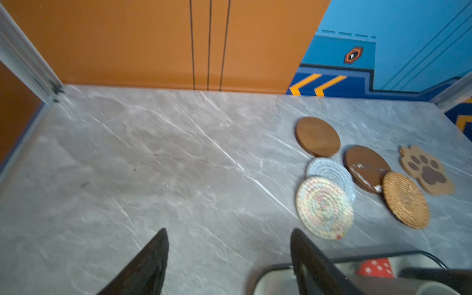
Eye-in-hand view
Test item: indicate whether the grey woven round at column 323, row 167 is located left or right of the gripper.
Right
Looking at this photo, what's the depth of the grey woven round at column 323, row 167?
36.2 centimetres
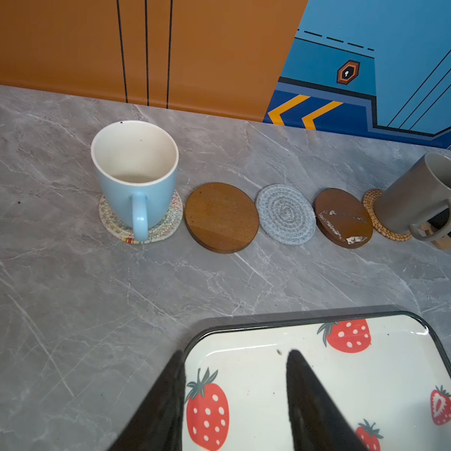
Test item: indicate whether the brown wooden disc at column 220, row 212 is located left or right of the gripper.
Left
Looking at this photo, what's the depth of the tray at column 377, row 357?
32.7 centimetres
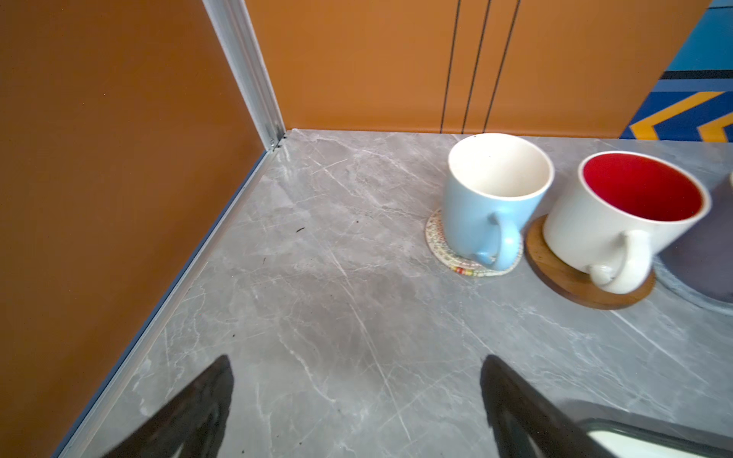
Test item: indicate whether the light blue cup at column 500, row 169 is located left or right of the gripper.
Right
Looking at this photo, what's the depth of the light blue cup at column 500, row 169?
25.6 centimetres
